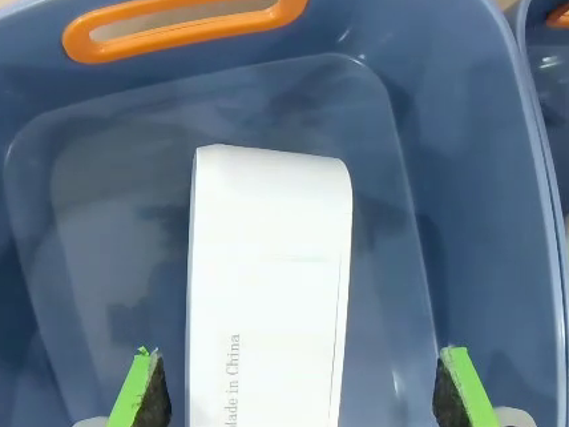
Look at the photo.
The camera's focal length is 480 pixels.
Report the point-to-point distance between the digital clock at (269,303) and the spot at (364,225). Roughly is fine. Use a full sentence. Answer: From the digital clock at (269,303) to the spot at (364,225) it is 10 cm.
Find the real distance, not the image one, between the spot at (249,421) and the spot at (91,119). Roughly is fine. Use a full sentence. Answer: The real-world distance between the spot at (249,421) and the spot at (91,119) is approximately 14 cm.
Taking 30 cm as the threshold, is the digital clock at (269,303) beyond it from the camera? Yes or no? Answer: No
